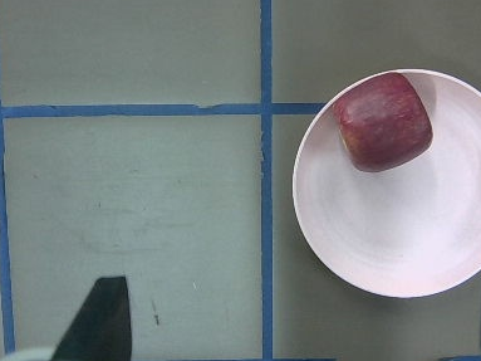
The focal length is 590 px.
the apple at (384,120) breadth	6.8 cm
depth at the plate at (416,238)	52.8 cm
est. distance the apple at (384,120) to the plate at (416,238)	13.9 cm
